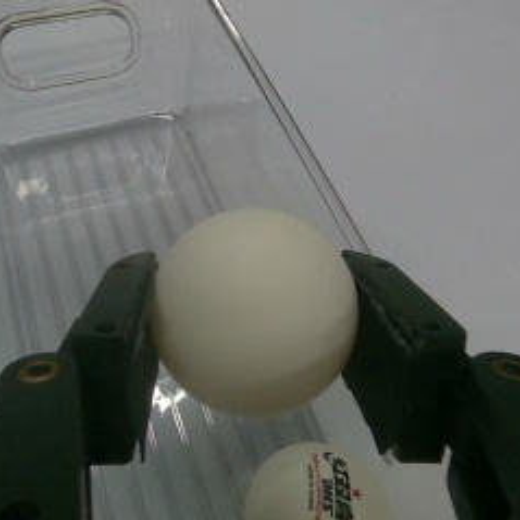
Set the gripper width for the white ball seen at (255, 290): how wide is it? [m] I'd put it at 0.032 m.
